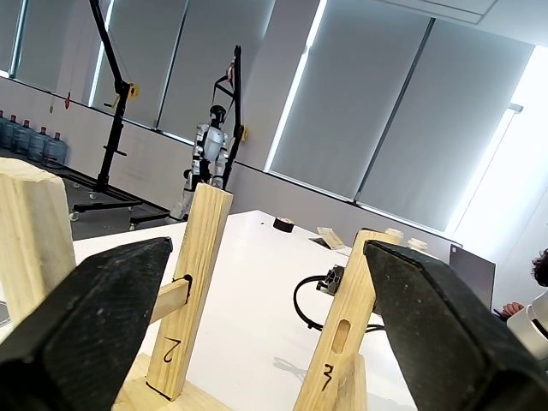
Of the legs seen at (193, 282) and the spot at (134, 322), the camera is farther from the legs seen at (193, 282).
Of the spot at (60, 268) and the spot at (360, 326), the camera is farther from the spot at (360, 326).
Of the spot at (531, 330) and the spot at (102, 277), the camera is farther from the spot at (531, 330).
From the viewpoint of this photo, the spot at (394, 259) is 0.077 meters away.
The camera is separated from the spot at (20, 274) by 0.090 meters.
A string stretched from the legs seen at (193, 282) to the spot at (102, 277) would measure 0.176 meters.
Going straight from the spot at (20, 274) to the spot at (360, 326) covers 0.224 meters.
